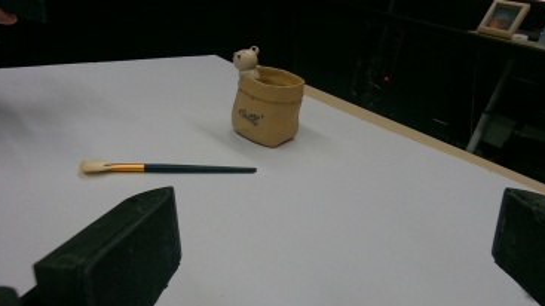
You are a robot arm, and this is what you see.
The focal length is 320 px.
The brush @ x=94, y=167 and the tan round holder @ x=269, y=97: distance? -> 18.5 centimeters.
